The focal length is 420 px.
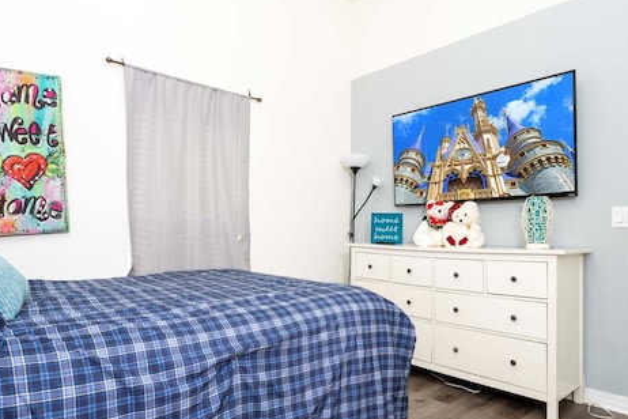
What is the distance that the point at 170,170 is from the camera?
2.54 m

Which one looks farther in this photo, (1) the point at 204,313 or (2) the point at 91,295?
(2) the point at 91,295

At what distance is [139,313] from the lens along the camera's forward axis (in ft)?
4.18

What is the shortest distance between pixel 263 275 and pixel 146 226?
0.80 m

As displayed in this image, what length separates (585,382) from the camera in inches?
93.7

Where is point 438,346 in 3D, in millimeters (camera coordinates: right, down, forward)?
(768, 850, 2604)

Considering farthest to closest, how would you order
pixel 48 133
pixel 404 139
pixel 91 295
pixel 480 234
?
pixel 404 139 > pixel 480 234 > pixel 48 133 > pixel 91 295

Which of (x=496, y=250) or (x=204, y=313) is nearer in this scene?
(x=204, y=313)

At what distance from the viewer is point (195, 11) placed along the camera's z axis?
273 cm

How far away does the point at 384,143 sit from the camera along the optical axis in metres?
3.53

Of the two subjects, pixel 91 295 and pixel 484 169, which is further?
pixel 484 169

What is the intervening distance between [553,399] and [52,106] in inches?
115

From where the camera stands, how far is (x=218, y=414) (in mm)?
1199

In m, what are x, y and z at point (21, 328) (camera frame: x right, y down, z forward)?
(-0.76, 0.31, 1.05)

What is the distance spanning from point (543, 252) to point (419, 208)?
44.6 inches

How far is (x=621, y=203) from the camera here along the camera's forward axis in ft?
7.61

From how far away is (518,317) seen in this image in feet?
7.44

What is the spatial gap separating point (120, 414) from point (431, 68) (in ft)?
9.91

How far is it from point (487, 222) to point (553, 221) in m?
0.40

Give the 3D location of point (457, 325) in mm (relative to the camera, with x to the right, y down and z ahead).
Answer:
(853, 697, 2519)

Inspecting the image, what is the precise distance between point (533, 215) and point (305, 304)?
1.63m

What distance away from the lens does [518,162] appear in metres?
2.67

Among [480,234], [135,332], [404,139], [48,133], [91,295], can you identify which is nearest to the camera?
[135,332]
